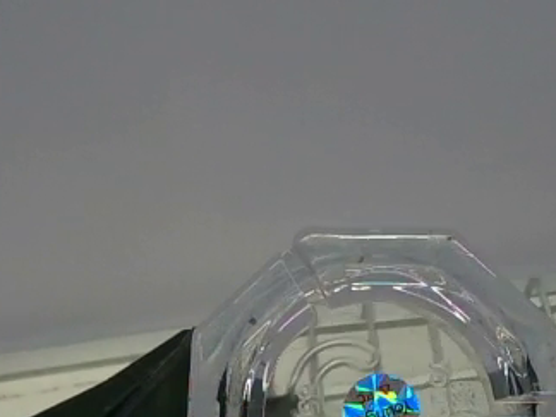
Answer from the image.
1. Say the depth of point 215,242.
541 millimetres.
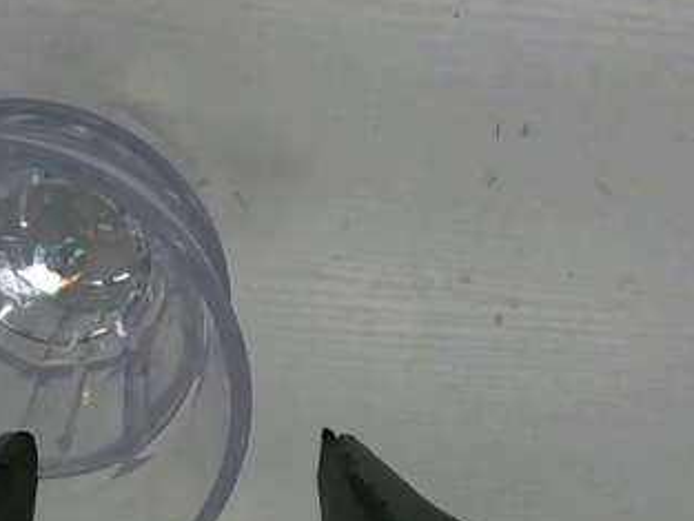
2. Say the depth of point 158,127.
254 millimetres.
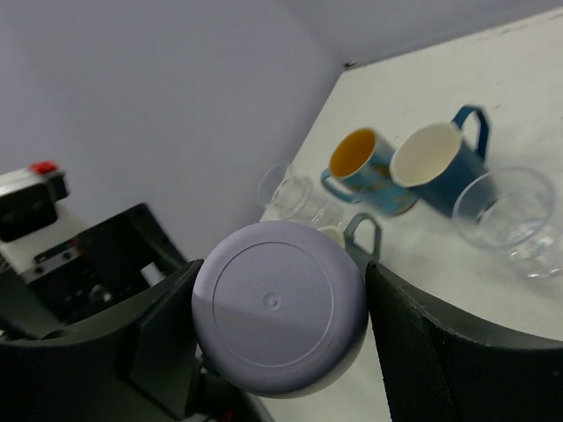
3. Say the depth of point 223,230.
848 millimetres.
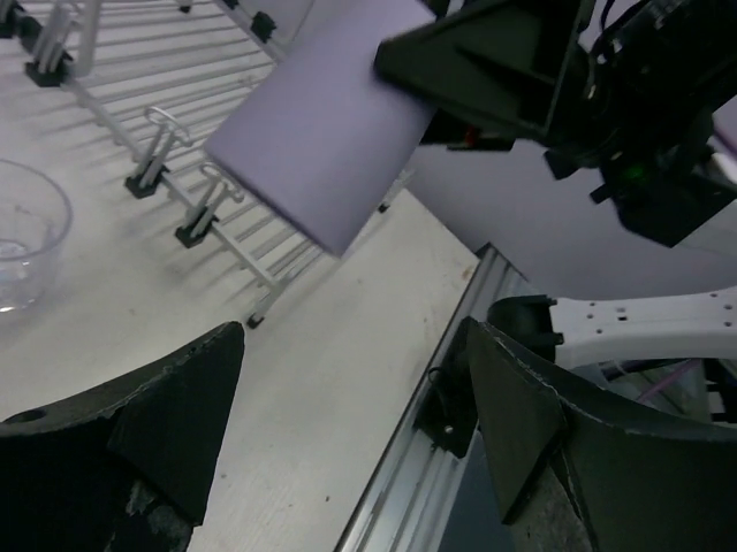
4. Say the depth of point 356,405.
470 millimetres.
